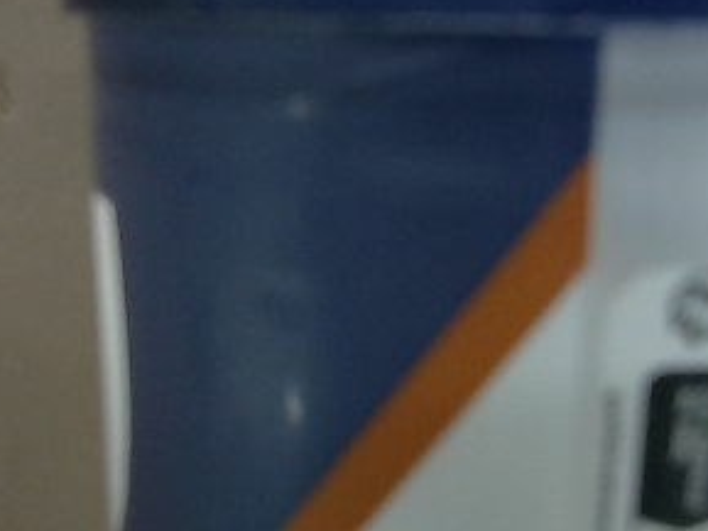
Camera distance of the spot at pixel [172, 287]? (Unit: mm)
137 millimeters
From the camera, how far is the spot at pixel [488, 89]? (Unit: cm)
9.4 centimeters
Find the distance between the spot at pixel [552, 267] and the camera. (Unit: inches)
4.0 inches
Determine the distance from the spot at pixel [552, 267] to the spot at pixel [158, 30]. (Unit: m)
0.042 meters
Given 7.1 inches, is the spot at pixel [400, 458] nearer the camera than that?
yes
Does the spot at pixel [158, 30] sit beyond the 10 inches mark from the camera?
no
